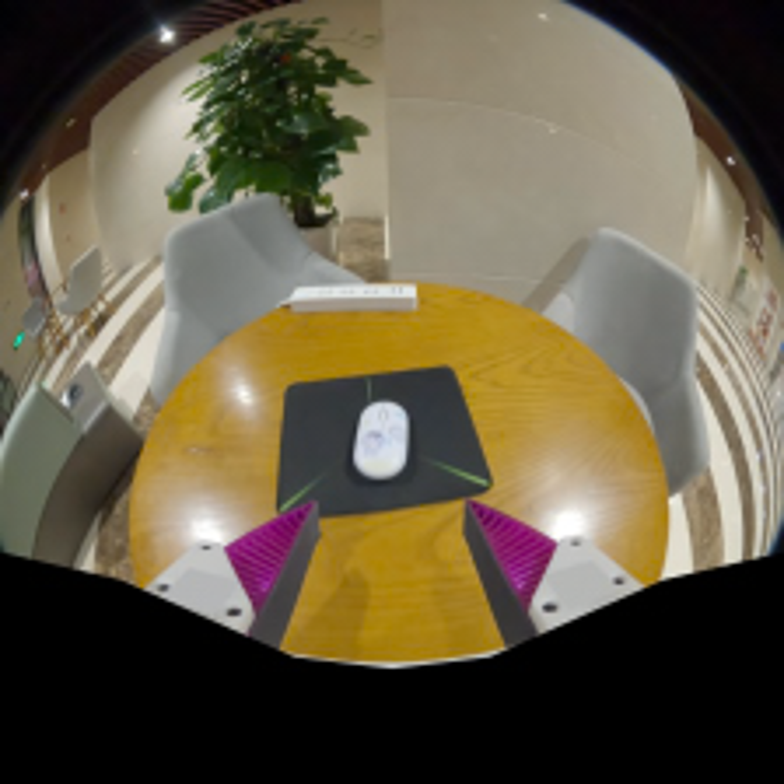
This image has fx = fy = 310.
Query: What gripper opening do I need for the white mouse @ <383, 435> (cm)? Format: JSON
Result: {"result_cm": 5.9}
